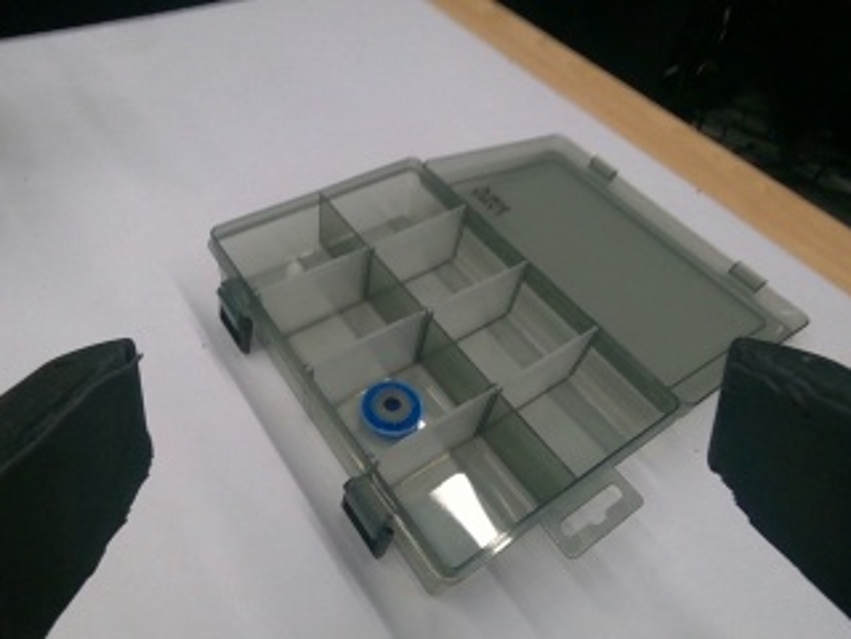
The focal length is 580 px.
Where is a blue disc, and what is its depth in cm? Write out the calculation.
Position in the image: (392, 403)
Opposite edges: (363, 410), (421, 410)
Size in the image = 421 - 363 = 58 px
True size ~ 2.8 cm
Distance = focal length * true size / size in the image = 580 * 2.8 / 58 = 28.0 cm
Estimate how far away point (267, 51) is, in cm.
48.7
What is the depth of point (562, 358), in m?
0.266
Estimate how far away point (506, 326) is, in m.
0.316
